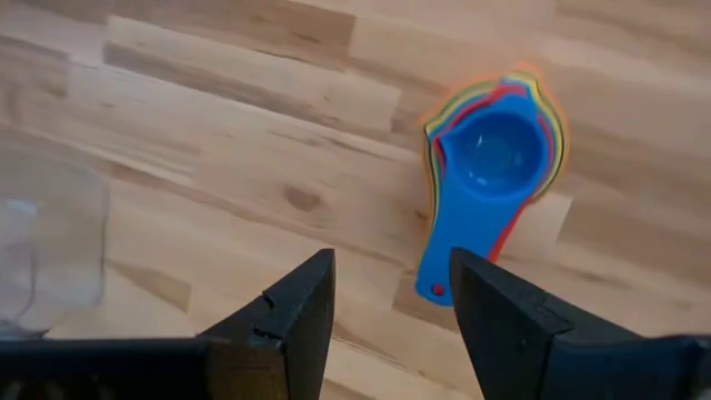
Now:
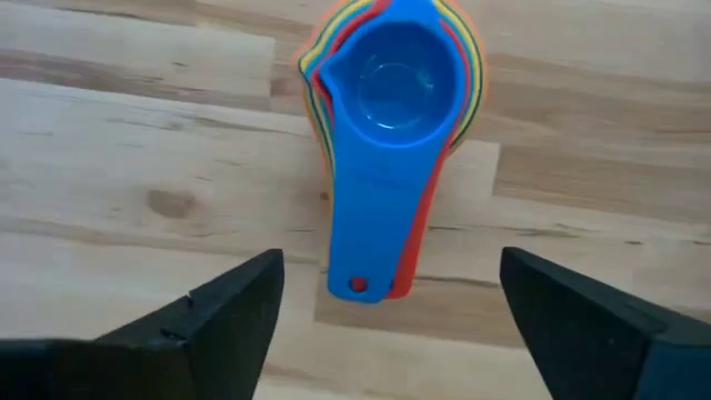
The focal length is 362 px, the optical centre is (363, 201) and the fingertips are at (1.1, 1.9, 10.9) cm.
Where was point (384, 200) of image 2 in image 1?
[471, 235]
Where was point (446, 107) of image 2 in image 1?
[529, 176]
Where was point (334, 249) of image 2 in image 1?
[426, 260]
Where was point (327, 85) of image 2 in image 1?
[444, 148]
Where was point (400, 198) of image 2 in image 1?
[484, 233]
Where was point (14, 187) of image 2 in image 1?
[201, 169]
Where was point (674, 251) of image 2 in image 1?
out of view
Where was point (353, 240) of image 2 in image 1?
[442, 258]
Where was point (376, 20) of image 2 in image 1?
[488, 109]
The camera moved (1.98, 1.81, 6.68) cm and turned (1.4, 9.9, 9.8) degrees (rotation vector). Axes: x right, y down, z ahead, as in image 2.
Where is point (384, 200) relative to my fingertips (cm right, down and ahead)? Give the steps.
In image 1: (471, 235)
Lens distortion: small
Corrected for the turn = (471, 235) rotated by (-1.4, -9.9, -9.8) degrees = (411, 229)
Shift in y = 229 - 200 = 29 px
Pixels from centre = 229 - 201 = 28 px
Depth = (focal length × move down - pixels from centre × move ahead) / shift = (362 × 1.81 - 28 × 6.68) / 29 = (655.22 - 187.04) / 29 = 468.18 / 29 = 16.1 cm
Right of the camera = (x - centre x) × depth / focal length = (384 - 363) × 16.1 / 362 = 0.9 cm
Down from the camera = (y - centre y) × depth / focal length = (200 - 201) × 16.1 / 362 = 0.0 cm
From the fingertips = (right, down, depth) - fingertips = (0.9, 0.0, 16.1) - (1.1, 1.9, 10.9) = (-0.2, -1.9, 5.2) cm
Between the fingers? no
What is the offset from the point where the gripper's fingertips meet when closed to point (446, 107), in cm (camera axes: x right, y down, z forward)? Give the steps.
In image 1: (529, 176)
Lens distortion: small
Corrected for the turn = (529, 176) rotated by (-1.4, -9.9, -9.8) degrees = (453, 165)
Shift in y = 165 - 107 = 58 px
Pixels from centre = 165 - 201 = -36 px
Depth = (focal length × move down - pixels from centre × move ahead) / shift = (362 × 1.81 - (-36) × 6.68) / 58 = (655.22 - (-240.48)) / 58 = 895.7 / 58 = 15.4 cm
Right of the camera = (x - centre x) × depth / focal length = (446 - 363) × 15.4 / 362 = 3.5 cm
Down from the camera = (y - centre y) × depth / focal length = (107 - 201) × 15.4 / 362 = -4.0 cm
From the fingertips = (right, down, depth) - fingertips = (3.5, -4.0, 15.4) - (1.1, 1.9, 10.9) = (2.4, -5.9, 4.5) cm
Between the fingers? no
